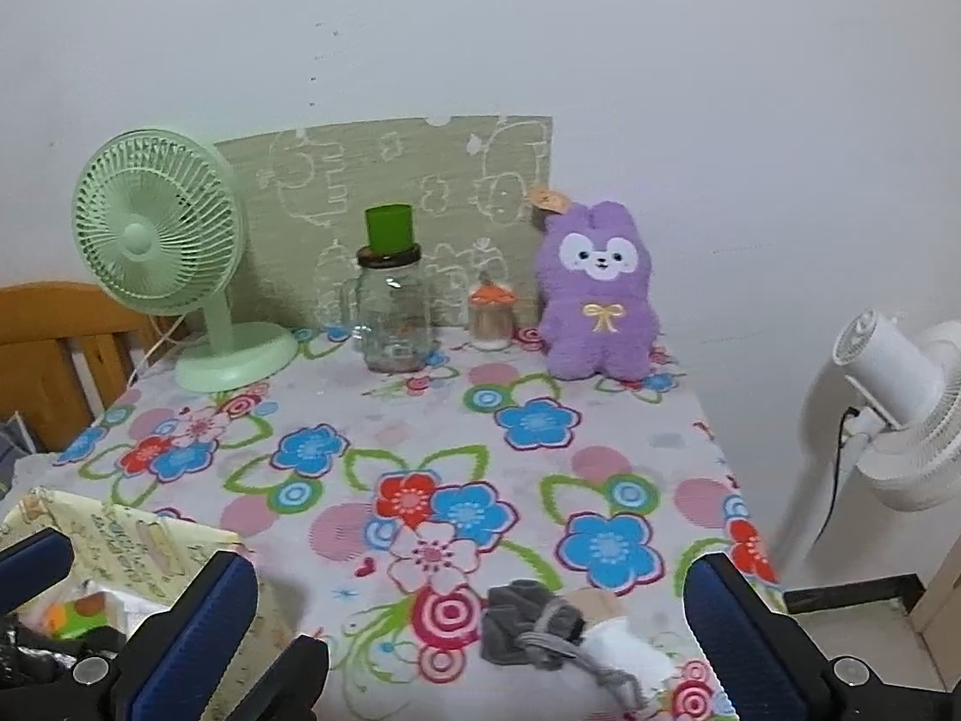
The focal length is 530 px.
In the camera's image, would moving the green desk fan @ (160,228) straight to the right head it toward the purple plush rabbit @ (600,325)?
yes
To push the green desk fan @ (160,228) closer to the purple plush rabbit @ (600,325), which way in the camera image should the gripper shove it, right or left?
right
